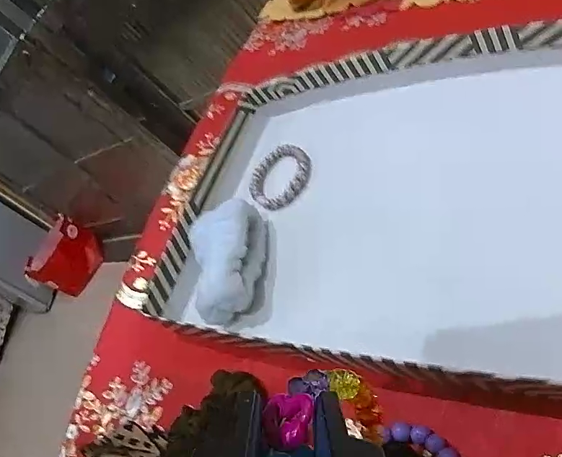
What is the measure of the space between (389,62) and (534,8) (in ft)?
0.483

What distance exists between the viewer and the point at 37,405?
208.5 centimetres

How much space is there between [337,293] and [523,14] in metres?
0.285

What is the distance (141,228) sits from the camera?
7.072 ft

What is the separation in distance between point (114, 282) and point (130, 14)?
1.561 metres

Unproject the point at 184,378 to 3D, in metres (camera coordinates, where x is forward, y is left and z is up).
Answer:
(0.304, 0.071, -0.108)

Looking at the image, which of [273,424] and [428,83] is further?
[428,83]

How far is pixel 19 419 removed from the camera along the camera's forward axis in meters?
2.151

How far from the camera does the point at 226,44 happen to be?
0.994 metres

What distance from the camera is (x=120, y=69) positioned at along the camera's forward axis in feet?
3.842

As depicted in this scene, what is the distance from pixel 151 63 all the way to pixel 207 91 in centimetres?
17.4

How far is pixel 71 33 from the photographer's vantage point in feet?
3.494

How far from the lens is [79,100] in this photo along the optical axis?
120.6 cm

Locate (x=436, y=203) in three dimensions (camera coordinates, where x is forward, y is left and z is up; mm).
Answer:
(253, -92, 16)

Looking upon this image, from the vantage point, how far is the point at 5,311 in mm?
2847

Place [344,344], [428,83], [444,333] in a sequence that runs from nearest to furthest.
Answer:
[444,333] < [344,344] < [428,83]

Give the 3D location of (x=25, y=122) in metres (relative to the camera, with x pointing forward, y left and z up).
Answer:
(1.527, 1.000, 0.453)

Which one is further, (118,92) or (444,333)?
(118,92)

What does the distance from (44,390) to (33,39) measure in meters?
1.915

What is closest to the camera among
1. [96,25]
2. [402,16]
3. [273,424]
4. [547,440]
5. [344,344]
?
[273,424]

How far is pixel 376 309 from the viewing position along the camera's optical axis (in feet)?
0.785

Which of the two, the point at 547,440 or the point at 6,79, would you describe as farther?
the point at 6,79

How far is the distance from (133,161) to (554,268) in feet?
4.941
